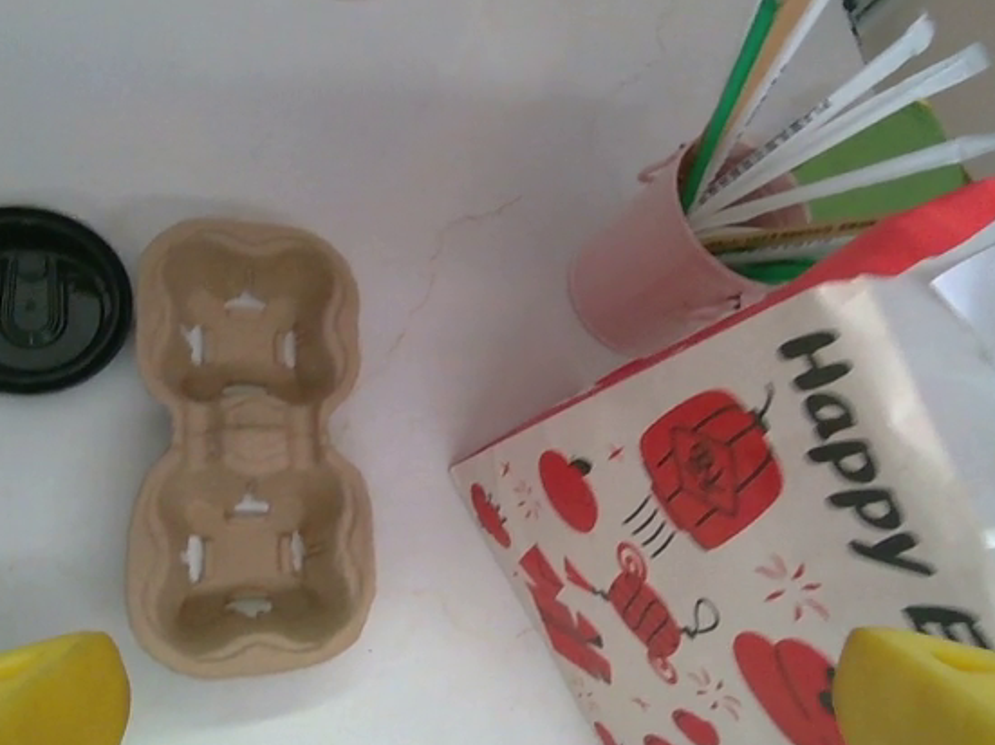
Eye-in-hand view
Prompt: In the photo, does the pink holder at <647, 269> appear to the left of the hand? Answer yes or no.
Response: no

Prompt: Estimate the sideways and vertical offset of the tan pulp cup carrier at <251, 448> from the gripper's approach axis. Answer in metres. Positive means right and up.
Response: -0.100, -0.086

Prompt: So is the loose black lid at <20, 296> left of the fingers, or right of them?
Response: left

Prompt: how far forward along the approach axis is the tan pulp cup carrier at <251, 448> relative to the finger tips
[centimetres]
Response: 21.1

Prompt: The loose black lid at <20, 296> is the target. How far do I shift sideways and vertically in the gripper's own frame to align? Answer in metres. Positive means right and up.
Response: -0.217, -0.028

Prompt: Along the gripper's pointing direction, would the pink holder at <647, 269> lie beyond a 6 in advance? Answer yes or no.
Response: yes

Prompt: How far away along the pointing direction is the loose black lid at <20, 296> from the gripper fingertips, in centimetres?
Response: 25.5

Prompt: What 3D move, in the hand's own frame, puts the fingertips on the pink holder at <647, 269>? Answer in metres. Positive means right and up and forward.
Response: 0.097, -0.033, 0.322

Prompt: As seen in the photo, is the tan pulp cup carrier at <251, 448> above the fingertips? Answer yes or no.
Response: yes

